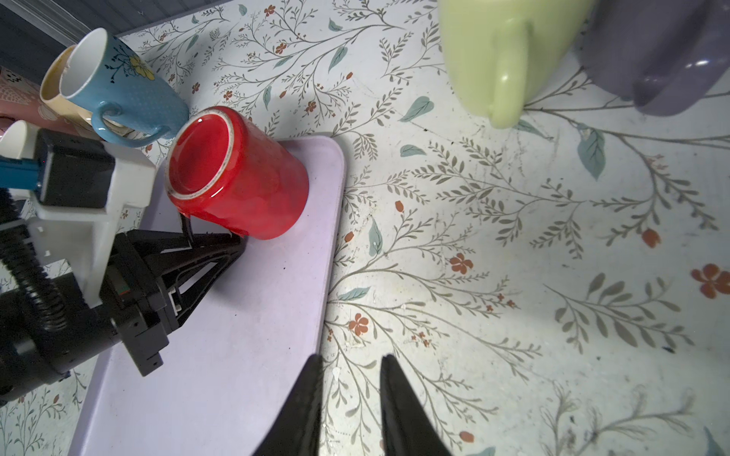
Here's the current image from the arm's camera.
Is the red mug at (237, 182)'s center x pixel coordinate greater than the blue mug at (110, 83)'s?
=> yes
In a horizontally flipped copy of this photo, is the blue mug at (110, 83) to the left or right of the red mug at (237, 182)?
=> right
If a fog effect that thickens with distance were added to this image, which of the blue mug at (110, 83) or the red mug at (237, 182) would stay more clearly visible?
=> the red mug
Suppose we store range-from-camera for the blue mug at (110, 83) and the red mug at (237, 182). Which gets the maximum of the two ranges, the red mug at (237, 182) or the blue mug at (110, 83)?
=> the blue mug
When handing tools across in bottom-to-top image order, which of the red mug at (237, 182) or the blue mug at (110, 83) passes over last?
=> the blue mug
Would turning the camera to the left make the tray at (203, 406) drift toward the edge of the frame?
=> no
